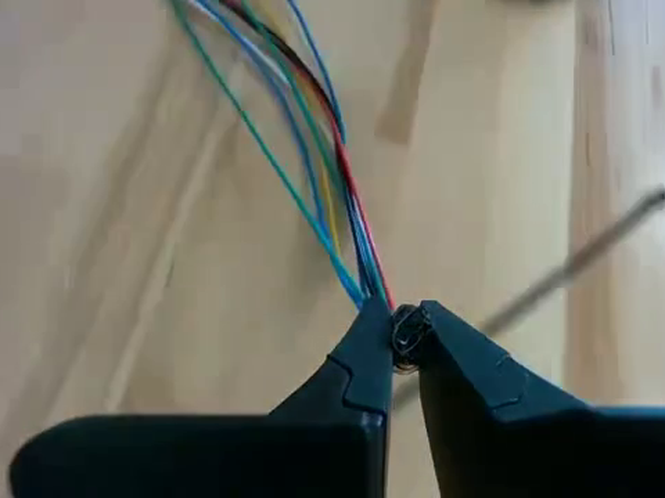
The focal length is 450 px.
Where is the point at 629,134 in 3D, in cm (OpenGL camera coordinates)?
(17.6, 6.8, -25.0)

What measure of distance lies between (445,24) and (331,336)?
0.193 m

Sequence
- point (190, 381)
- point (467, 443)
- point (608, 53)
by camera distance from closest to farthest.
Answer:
point (467, 443)
point (190, 381)
point (608, 53)

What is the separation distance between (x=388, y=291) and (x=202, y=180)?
0.102 meters

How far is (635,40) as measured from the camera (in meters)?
0.271

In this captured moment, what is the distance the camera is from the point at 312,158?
226 millimetres

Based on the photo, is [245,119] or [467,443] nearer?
[467,443]

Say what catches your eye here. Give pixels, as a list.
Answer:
- cables (406, 327)

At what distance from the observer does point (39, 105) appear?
22.3cm

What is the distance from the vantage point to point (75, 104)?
22.4 centimetres

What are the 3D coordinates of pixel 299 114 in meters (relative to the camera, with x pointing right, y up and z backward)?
(-0.016, 0.069, -0.233)

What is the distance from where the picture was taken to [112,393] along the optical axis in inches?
7.47

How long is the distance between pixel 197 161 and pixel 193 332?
0.081 m

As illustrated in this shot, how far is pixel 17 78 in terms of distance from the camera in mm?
226

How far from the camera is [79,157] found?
21.7 cm

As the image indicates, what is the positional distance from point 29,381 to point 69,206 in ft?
0.243

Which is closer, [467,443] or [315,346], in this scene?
[467,443]

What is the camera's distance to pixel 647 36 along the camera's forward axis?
273 mm
